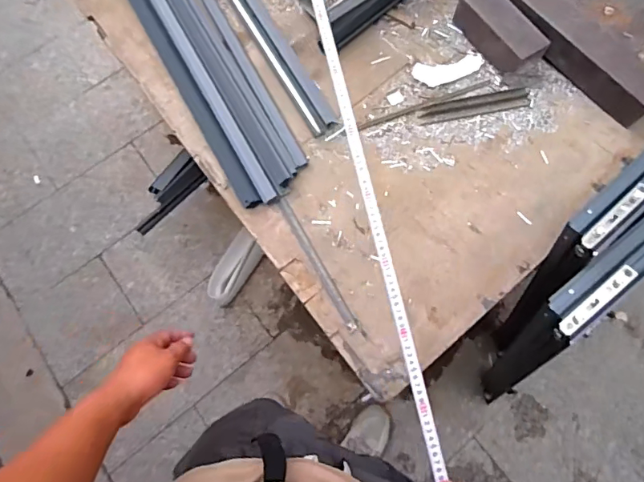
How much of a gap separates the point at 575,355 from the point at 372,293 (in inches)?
36.77

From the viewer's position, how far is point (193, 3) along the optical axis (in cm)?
99.9

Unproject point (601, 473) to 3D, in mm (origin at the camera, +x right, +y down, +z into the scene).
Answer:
(800, 652, 1390)

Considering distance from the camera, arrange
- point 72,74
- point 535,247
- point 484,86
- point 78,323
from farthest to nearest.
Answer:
point 72,74
point 78,323
point 484,86
point 535,247

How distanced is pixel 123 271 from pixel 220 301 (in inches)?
13.96

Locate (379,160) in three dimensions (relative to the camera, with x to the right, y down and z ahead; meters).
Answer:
(0.115, -0.162, 0.910)

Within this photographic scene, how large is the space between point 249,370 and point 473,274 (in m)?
0.894

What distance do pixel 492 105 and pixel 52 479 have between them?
902 mm

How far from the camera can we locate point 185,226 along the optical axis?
1614 mm

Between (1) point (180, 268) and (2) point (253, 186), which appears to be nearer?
(2) point (253, 186)

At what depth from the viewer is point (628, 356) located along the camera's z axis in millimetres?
1455

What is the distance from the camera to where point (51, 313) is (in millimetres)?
1591

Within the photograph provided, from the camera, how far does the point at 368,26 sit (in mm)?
970

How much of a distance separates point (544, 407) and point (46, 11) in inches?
88.30

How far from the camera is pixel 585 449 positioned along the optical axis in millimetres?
1401

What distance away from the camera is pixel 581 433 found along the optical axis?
4.621 feet

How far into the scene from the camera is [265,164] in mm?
894

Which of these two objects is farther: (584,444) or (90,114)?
(90,114)

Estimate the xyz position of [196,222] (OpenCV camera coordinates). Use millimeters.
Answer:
(-412, -70, 1611)

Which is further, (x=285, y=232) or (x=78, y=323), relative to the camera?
(x=78, y=323)

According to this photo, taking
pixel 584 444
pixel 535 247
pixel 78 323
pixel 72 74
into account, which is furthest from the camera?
pixel 72 74

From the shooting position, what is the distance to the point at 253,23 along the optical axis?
993mm

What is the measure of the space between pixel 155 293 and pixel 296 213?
2.877ft
